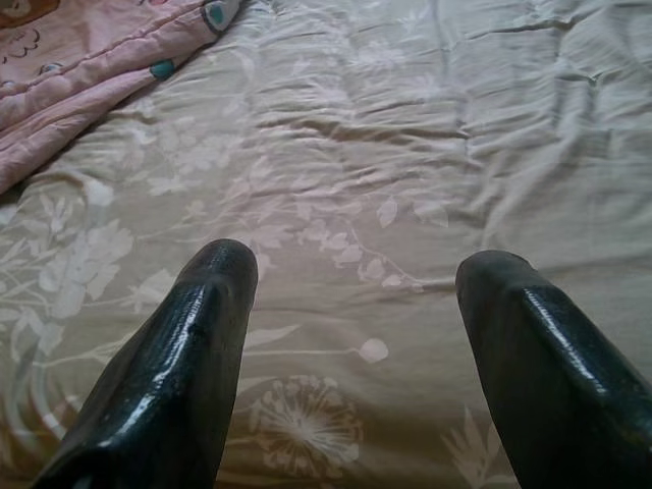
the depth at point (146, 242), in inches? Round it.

17in

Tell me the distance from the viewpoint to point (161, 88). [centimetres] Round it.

64cm

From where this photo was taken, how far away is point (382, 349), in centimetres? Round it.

32cm

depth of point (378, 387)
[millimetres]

308mm

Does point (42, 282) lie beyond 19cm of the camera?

Yes

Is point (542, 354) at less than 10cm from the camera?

Yes

